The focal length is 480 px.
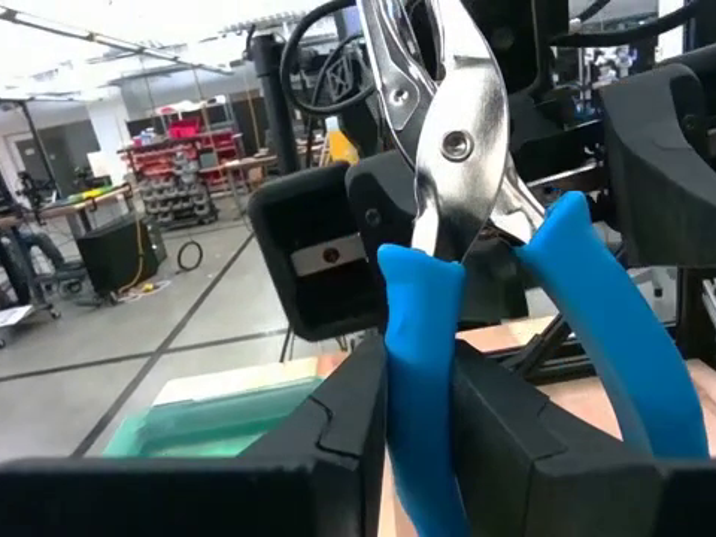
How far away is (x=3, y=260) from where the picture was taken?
383.9 centimetres

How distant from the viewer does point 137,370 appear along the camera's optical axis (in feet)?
9.559

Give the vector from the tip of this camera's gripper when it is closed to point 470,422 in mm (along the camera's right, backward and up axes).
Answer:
(6, 28, -6)

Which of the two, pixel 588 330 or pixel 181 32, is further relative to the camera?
pixel 181 32

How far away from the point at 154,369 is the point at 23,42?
3917 mm

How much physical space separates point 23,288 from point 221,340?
209.2 centimetres

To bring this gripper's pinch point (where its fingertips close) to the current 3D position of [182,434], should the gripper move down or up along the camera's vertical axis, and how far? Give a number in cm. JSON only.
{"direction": "down", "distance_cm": 22.4}

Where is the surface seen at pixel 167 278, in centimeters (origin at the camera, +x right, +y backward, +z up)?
(-180.5, -462.0, -9.2)

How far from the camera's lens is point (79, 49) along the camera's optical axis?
15.971 feet

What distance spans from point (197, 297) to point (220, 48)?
2869 millimetres

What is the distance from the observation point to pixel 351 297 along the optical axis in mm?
177

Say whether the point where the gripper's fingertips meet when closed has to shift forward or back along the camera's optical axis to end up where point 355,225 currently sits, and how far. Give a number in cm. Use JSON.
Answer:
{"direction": "forward", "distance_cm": 6.2}

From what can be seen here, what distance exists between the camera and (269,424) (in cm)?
70.2

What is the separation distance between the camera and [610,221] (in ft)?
0.520

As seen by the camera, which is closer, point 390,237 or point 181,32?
point 390,237

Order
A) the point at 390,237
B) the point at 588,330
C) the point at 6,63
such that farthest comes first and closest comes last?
the point at 6,63
the point at 390,237
the point at 588,330

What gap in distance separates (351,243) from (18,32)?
6.028m

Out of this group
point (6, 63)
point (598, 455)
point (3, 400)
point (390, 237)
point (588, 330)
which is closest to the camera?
point (598, 455)

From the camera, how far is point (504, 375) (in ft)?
0.277

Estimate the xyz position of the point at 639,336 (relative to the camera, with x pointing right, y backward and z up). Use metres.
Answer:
(0.055, -0.093, -0.013)

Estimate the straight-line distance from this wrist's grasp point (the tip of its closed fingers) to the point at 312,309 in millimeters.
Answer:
75

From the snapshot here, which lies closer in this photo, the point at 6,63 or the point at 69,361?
the point at 69,361

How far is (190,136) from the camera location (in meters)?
5.257

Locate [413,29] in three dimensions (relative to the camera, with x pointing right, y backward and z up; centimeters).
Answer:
(1.4, -11.9, 5.9)

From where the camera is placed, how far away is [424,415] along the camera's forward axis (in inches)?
3.68

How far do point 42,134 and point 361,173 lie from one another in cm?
583.2

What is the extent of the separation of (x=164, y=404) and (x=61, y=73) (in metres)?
5.391
